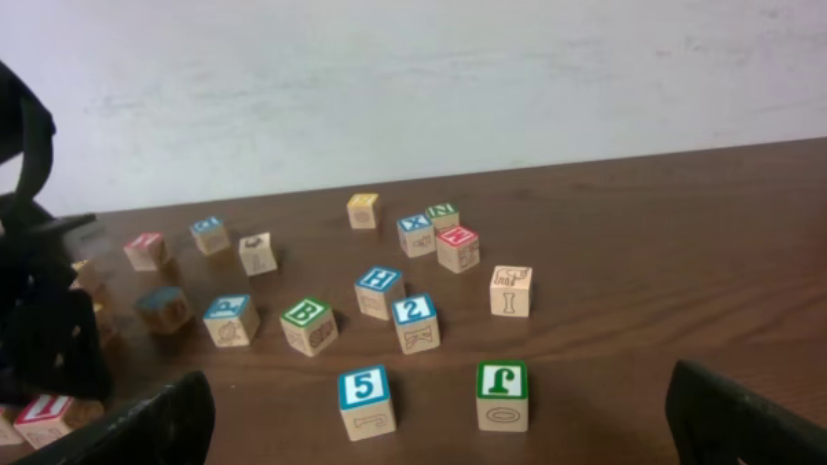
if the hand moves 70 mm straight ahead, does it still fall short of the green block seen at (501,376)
yes
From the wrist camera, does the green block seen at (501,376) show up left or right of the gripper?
right
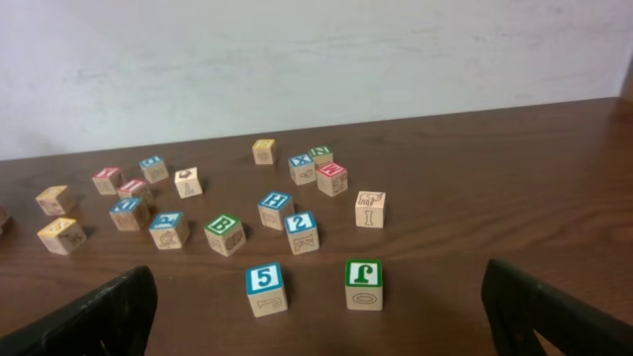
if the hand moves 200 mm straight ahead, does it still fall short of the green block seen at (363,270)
no
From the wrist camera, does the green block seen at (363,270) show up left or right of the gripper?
right
